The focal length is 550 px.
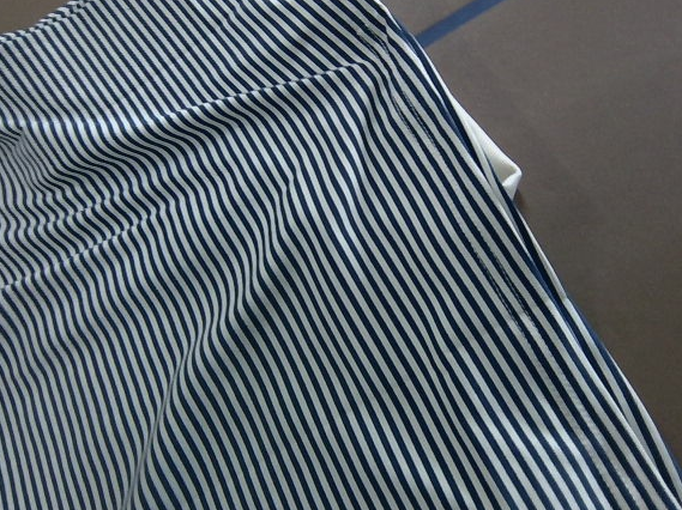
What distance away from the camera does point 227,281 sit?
298 mm

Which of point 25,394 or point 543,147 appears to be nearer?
point 543,147

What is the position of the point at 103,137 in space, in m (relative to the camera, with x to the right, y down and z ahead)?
(-0.139, -0.069, 0.328)

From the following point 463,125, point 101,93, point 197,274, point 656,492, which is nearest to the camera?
point 656,492

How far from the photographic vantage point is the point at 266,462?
268 millimetres

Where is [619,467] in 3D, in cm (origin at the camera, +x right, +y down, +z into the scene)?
(11.4, 8.7, 22.4)

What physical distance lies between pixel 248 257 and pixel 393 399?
0.11 m

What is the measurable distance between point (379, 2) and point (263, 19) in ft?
0.24

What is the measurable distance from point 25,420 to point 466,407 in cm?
24.2

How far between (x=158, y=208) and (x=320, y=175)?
0.336 feet

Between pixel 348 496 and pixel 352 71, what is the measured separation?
0.696ft

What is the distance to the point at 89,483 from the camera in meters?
0.29

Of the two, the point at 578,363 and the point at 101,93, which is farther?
the point at 101,93

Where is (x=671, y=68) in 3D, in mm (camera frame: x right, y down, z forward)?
(160, -90, 261)

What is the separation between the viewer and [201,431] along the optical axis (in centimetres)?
28.1

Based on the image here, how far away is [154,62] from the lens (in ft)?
1.13

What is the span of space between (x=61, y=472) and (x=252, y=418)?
0.11 m

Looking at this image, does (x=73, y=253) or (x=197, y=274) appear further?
(x=73, y=253)

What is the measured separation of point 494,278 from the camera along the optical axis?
25.1cm

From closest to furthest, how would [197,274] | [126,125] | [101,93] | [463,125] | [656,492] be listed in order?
[656,492] < [463,125] < [197,274] < [126,125] < [101,93]

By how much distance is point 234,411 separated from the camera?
28.0cm

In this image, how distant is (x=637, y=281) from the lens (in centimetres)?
24.4

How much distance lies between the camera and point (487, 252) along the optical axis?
0.828 feet
